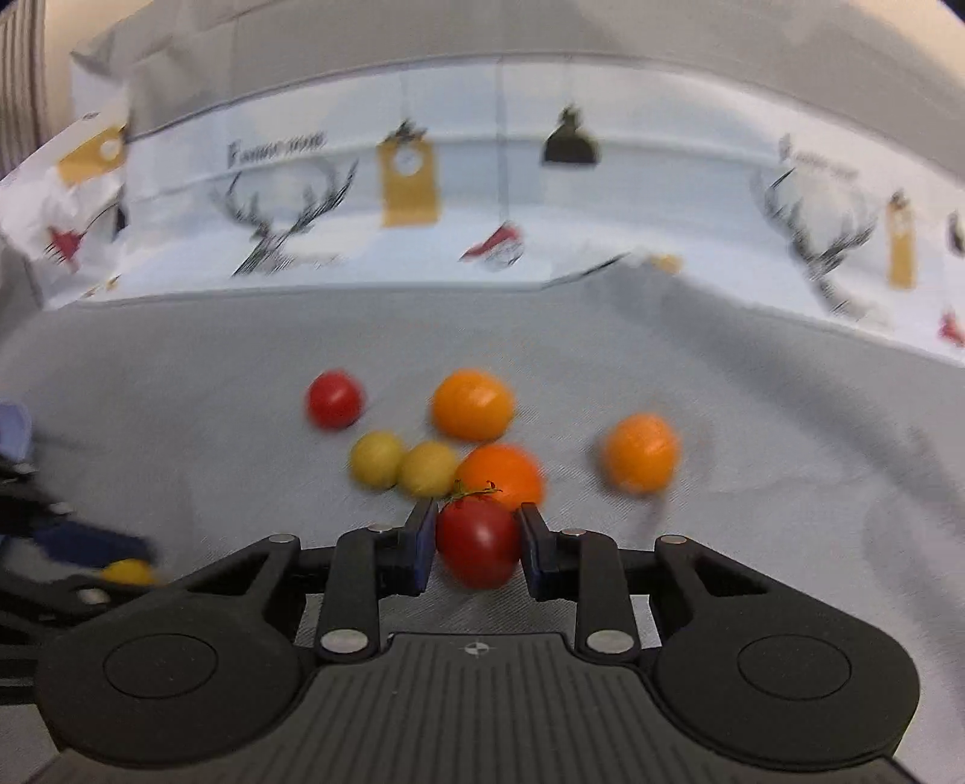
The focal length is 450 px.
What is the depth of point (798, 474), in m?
0.191
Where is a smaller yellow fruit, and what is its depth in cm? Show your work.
Pixel: (427, 474)
Edge pixels: (402, 462), (454, 477)
Size in pixels = sqrt((454 - 402)^2 + (477 - 462)^2) = 54 px
Actual size ≈ 2.3 cm
Depth = focal length * actual size / size in pixels = 450 * 2.3 / 54 = 19.2 cm
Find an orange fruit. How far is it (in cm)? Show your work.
Pixel: (474, 404)
Edge pixels: (433, 396), (513, 414)
Size in pixels = sqrt((513 - 433)^2 + (414 - 396)^2) = 82 px
Actual size ≈ 3.9 cm
Depth = focal length * actual size / size in pixels = 450 * 3.9 / 82 = 21.4 cm
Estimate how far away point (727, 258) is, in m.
0.387
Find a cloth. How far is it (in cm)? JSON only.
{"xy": [822, 469], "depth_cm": 19.1}
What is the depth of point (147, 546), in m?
0.156
